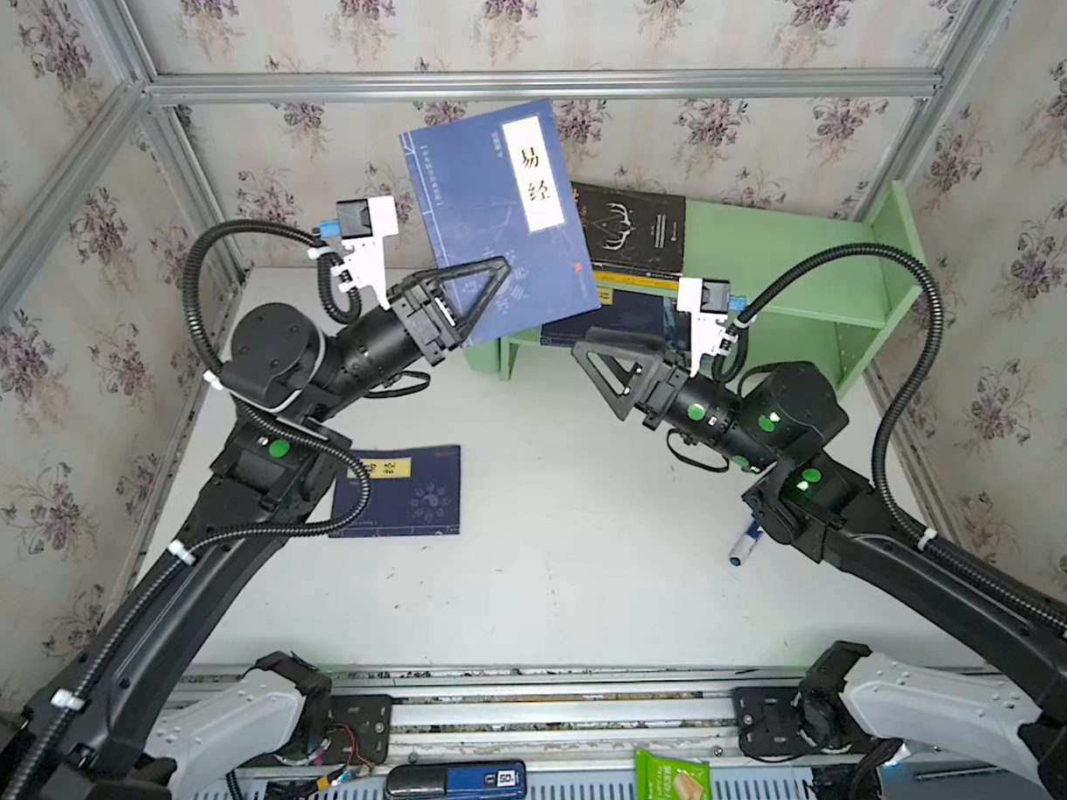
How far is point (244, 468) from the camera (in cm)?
48.3
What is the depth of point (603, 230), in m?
0.866
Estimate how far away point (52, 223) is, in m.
0.740
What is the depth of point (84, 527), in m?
0.847
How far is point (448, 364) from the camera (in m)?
1.097
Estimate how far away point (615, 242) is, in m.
0.847
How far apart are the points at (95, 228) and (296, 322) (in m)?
0.624
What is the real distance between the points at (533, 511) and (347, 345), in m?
0.499
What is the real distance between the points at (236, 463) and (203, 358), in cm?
9.6
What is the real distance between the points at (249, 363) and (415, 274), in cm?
15.0
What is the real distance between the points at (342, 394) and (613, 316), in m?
0.561
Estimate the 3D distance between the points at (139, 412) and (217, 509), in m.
0.634
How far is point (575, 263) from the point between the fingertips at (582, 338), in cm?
9.1
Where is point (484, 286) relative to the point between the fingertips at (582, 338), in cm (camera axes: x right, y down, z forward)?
-9.1, -4.5, -7.2
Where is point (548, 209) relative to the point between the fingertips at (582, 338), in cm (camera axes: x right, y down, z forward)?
-3.6, -11.1, -7.1
